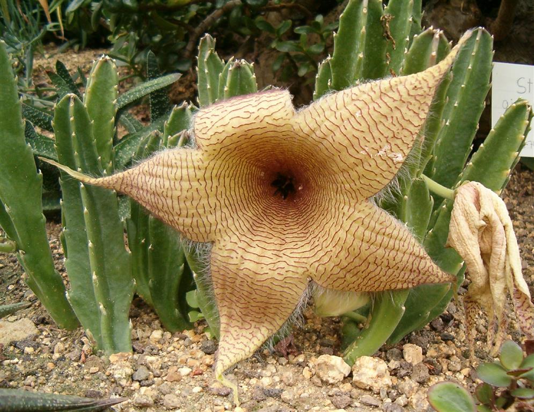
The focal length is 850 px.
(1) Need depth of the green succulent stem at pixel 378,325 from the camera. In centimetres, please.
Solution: 56.3 centimetres
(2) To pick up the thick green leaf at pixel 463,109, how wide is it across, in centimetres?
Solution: 2.7 centimetres
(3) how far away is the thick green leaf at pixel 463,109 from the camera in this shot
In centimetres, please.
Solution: 62.7 centimetres
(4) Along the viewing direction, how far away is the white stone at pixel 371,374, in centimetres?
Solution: 55.7 centimetres
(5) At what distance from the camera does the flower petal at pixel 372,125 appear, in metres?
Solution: 0.493 metres
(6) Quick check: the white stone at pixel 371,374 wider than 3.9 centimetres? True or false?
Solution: False
